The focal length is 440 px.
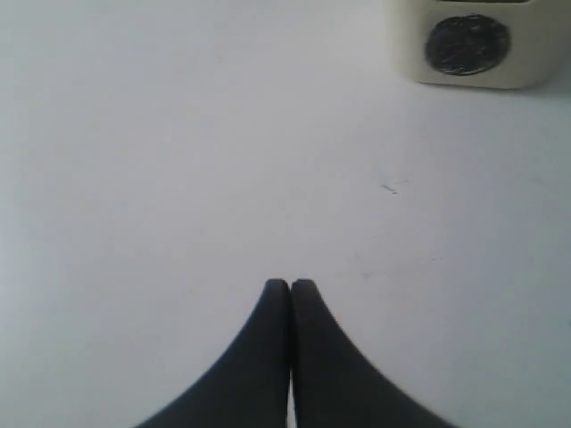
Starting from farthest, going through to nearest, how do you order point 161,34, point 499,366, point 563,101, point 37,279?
point 161,34, point 563,101, point 37,279, point 499,366

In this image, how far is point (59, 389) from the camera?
291 millimetres

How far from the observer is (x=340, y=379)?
0.07 metres

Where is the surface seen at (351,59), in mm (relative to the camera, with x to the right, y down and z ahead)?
(72, -145, 475)

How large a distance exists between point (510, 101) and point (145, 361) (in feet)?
1.24

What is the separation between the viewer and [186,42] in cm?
53.5

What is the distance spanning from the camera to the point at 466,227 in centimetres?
33.1

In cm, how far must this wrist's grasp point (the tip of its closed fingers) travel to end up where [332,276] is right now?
20.2

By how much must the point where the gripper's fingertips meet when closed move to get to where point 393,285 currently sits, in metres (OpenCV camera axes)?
(0.075, 0.032, 0.188)

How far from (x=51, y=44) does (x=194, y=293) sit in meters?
0.43

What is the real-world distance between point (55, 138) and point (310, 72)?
271 mm

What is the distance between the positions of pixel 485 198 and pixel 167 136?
292 mm

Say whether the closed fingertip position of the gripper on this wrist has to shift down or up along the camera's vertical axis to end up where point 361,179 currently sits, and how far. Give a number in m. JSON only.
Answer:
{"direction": "up", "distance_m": 0.044}

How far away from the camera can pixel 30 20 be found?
614mm

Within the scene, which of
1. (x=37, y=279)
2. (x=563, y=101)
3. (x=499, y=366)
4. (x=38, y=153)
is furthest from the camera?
(x=38, y=153)

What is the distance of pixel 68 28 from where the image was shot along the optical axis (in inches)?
23.19

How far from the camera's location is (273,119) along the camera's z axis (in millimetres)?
431

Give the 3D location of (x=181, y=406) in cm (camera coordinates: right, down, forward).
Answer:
(-1.5, 3.1, 6.4)

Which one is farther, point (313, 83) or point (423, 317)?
point (313, 83)

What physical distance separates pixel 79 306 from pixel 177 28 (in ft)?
1.22

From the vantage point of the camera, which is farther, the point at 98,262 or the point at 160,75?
the point at 160,75

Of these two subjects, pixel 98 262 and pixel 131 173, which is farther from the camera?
pixel 131 173

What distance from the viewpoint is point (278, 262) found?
0.33m

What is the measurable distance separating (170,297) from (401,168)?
8.37 inches

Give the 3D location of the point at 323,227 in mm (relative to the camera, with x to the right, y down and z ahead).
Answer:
(31, 26, 344)

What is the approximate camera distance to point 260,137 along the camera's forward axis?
417mm

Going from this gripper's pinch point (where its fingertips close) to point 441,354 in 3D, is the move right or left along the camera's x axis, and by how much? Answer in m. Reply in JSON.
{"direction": "right", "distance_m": 0.096}
